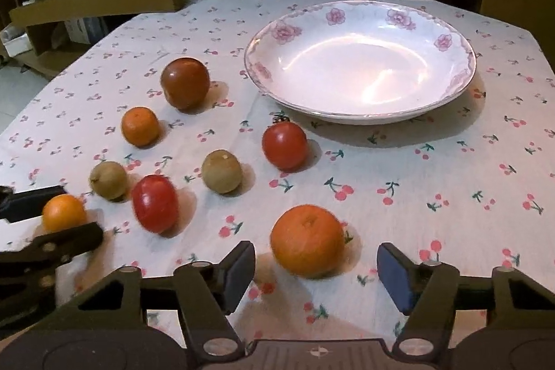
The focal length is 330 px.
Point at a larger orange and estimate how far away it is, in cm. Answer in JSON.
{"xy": [307, 241], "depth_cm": 14.4}
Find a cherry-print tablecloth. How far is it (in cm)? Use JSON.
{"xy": [454, 175], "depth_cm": 19.4}
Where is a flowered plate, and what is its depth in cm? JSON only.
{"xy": [454, 85], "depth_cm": 21.5}
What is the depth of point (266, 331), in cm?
14.0
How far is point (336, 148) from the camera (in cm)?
21.6
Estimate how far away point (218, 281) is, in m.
0.090
